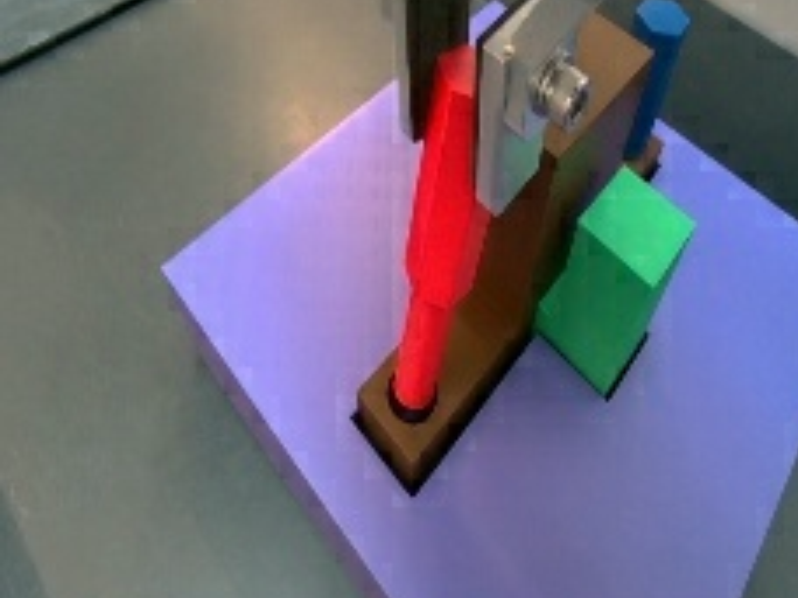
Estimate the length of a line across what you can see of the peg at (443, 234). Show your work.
Actual size ≈ 2.2 cm
Endpoints: (412, 230), (485, 240)
Apparent size = sqrt((485 - 412)^2 + (240 - 230)^2) = 74 px
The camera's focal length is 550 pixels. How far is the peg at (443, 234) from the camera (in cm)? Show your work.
Distance = focal length * actual size / apparent size = 550 * 2.2 / 74 = 16.4 cm
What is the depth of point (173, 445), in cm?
25.3
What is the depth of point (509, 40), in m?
0.113
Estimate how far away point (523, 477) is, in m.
0.200
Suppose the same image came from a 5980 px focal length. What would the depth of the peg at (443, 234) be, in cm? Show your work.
Distance = focal length * actual size / apparent size = 5980 * 2.2 / 74 = 177.8 cm
